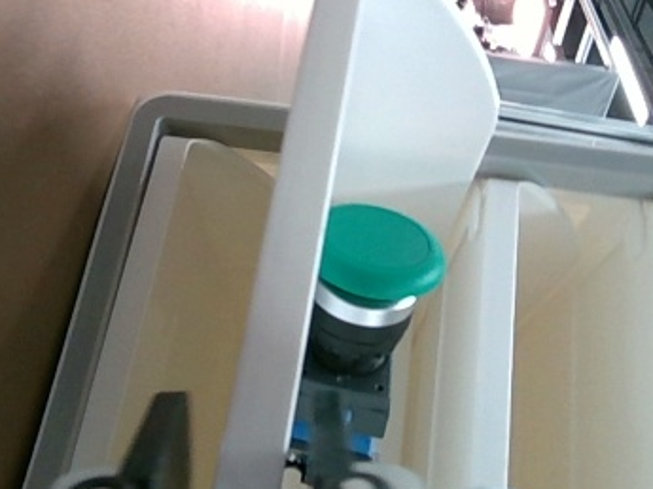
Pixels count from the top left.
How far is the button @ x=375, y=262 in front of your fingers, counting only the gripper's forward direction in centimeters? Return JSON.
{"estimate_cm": 2.0}
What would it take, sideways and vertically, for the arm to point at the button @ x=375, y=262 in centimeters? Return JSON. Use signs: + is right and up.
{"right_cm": 3.0, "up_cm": 3.4}
